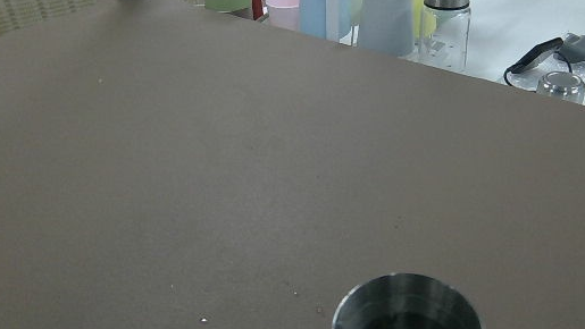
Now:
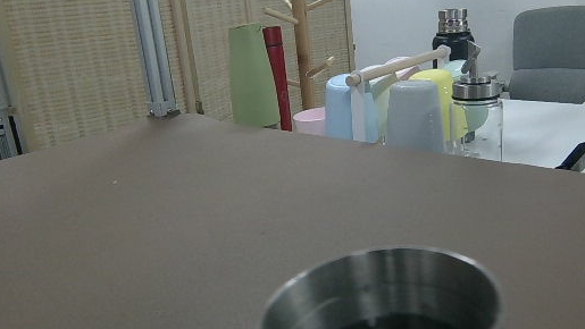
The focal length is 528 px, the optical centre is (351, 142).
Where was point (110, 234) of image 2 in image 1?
[110, 143]
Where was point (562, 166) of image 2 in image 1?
[518, 64]
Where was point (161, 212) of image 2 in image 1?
[154, 120]
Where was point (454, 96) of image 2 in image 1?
[427, 3]
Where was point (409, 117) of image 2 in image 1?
[382, 19]
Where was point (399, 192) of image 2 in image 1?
[372, 106]
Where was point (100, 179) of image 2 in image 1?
[84, 76]
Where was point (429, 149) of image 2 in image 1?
[399, 50]
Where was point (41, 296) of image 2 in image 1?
[64, 209]
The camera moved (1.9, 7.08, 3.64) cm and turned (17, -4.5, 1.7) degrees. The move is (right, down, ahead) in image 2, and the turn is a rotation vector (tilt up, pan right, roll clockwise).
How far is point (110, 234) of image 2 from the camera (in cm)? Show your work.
Same point in image 1: (110, 143)
Lens distortion: small
With the camera's turn undone = (110, 143) rotated by (-17, 4.5, -1.7) degrees = (151, 309)
Parallax in y = 309 − 234 = 75 px
Pixels from centre = 309 − 142 = 167 px
Depth = (focal length × move down − pixels from centre × move ahead) / parallax = (528 × 7.08 − 167 × 3.64) / 75 = (3738.24 − 607.88) / 75 = 3130.36 / 75 = 41.7 cm
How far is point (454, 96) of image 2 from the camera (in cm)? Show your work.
Same point in image 1: (427, 3)
Lens distortion: small
With the camera's turn undone = (427, 3) rotated by (-17, 4.5, -1.7) degrees = (465, 159)
Parallax in y = 159 − 96 = 63 px
Pixels from centre = 159 − 142 = 17 px
Depth = (focal length × move down − pixels from centre × move ahead) / parallax = (528 × 7.08 − 17 × 3.64) / 63 = (3738.24 − 61.88) / 63 = 3676.36 / 63 = 58.4 cm
